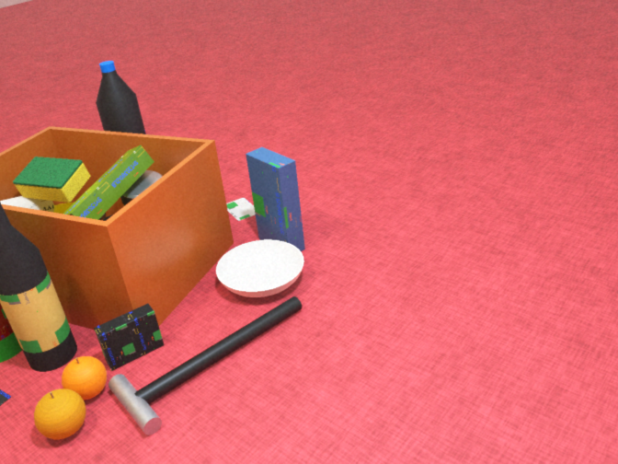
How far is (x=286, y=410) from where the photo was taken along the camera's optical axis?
788 mm

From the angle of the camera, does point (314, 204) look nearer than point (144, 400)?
No

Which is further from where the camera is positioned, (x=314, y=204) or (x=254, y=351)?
(x=314, y=204)

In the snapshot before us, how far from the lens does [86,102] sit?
6.608ft

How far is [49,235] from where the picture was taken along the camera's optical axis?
2.867 feet

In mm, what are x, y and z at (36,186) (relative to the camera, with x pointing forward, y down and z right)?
(1025, -81, -487)

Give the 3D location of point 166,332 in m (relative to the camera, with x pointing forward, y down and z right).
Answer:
(0.942, 0.164, -0.231)

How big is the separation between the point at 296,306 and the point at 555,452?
41.5 cm

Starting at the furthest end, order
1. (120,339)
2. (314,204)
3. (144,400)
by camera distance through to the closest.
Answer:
(314,204)
(120,339)
(144,400)

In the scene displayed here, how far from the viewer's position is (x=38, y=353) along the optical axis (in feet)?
2.848

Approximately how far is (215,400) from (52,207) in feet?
1.789

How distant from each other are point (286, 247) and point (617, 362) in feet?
1.781

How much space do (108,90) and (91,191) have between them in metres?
0.349

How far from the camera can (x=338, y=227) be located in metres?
1.168

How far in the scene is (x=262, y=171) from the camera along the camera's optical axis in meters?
1.039

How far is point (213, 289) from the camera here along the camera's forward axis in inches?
40.58

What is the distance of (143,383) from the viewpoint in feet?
2.791
